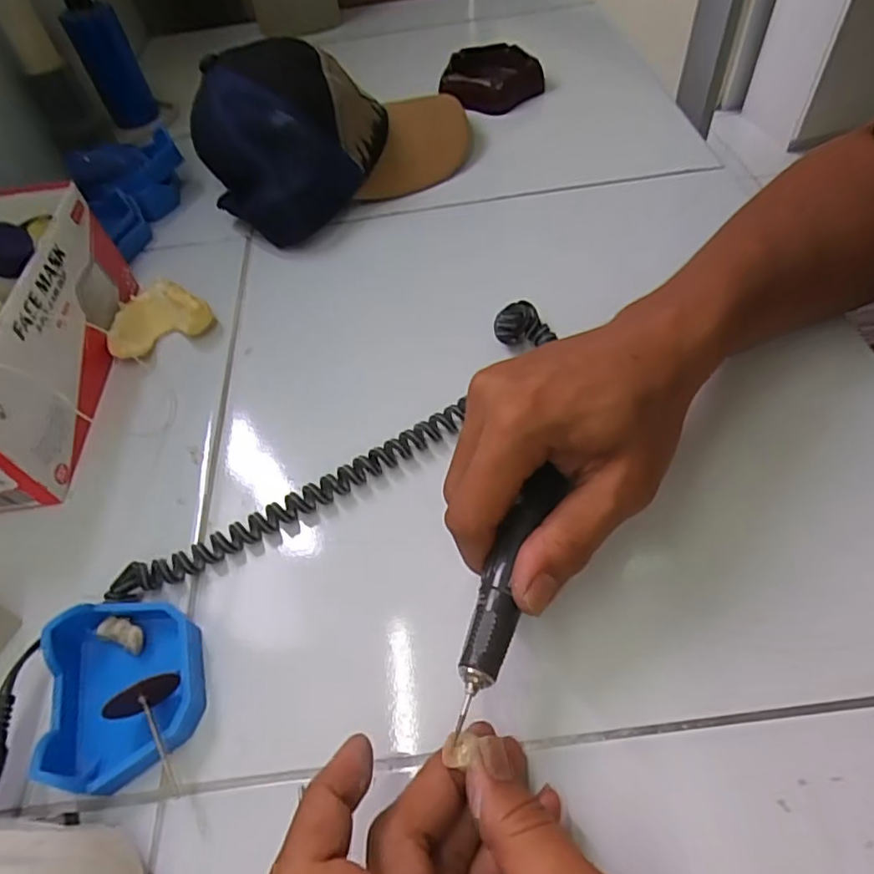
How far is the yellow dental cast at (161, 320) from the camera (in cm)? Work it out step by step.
Edges: (107, 347), (211, 307)
Actual span ≈ 7.8 cm
Span in pixels = √((211 − 107)² + (347 − 307)²) = 111 px
Focal length ≈ 570 px
Distance = focal length × actual span ÷ span in pixels = 570 × 7.8 ÷ 111 = 40.1 cm
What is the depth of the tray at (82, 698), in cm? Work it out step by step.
Edges: (112, 603), (112, 794)
Actual span ≈ 8.7 cm
Span in pixels = 794 − 603 = 191 px
Distance = focal length × actual span ÷ span in pixels = 570 × 8.7 ÷ 191 = 26.0 cm
